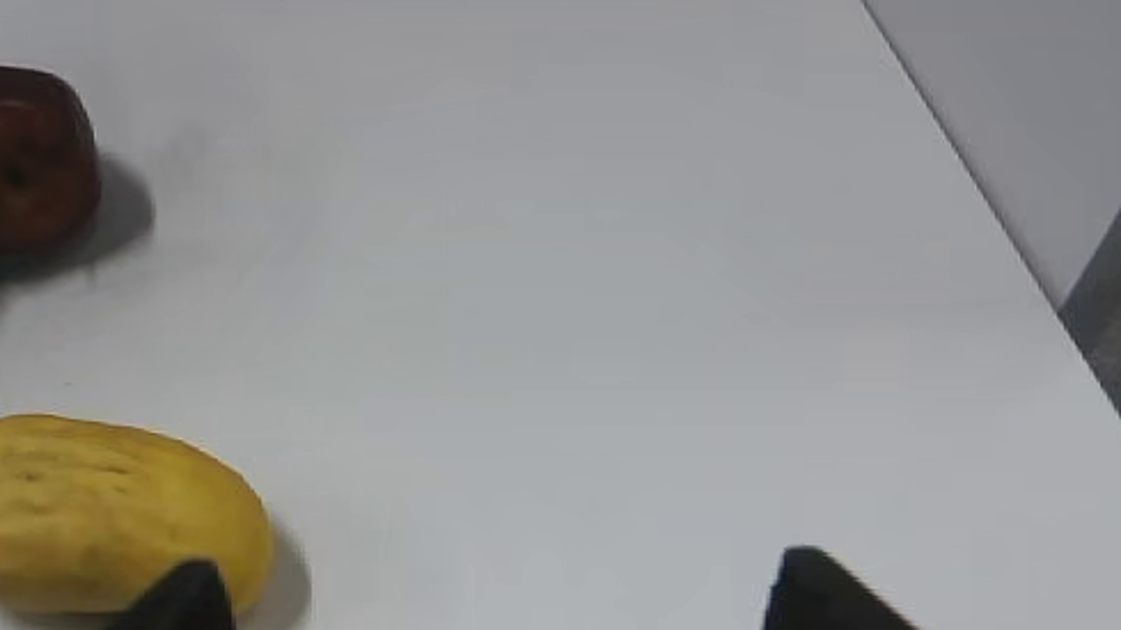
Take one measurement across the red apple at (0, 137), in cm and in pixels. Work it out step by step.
Real size: about 6.9 cm
Edges: (0, 67), (0, 253)
Size in the image = 253 - 67 = 186 px
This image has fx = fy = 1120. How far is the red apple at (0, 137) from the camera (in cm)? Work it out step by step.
Depth = focal length * real size / size in the image = 1120 * 6.9 / 186 = 41.5 cm
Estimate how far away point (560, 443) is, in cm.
40.1
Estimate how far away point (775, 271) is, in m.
0.45
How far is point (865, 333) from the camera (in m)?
0.43
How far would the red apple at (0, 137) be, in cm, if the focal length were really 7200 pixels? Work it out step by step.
Depth = focal length * real size / size in the image = 7200 * 6.9 / 186 = 267.1 cm
